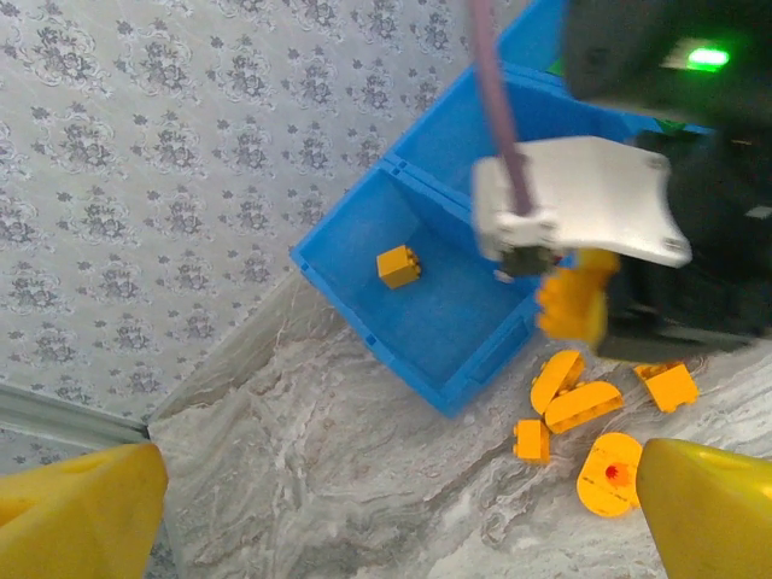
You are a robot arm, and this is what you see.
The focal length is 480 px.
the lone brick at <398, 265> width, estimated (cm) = 4.8
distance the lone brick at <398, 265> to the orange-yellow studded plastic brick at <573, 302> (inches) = 12.7
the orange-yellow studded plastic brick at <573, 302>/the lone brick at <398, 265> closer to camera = orange-yellow studded plastic brick
